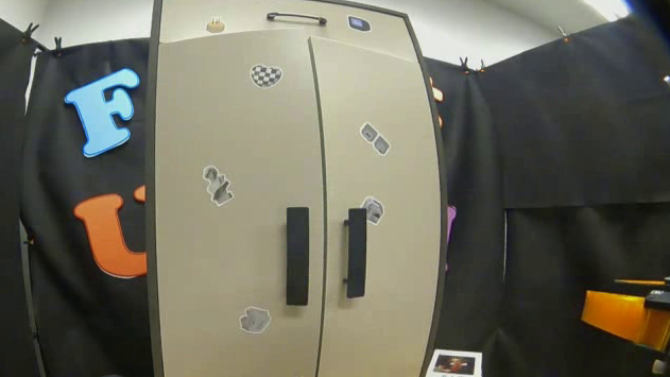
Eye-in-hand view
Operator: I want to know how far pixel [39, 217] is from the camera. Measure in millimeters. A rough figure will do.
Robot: ~870 mm.
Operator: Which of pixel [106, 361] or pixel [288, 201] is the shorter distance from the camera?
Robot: Pixel [288, 201].
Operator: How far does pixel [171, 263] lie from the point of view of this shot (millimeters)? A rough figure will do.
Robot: ~414 mm.
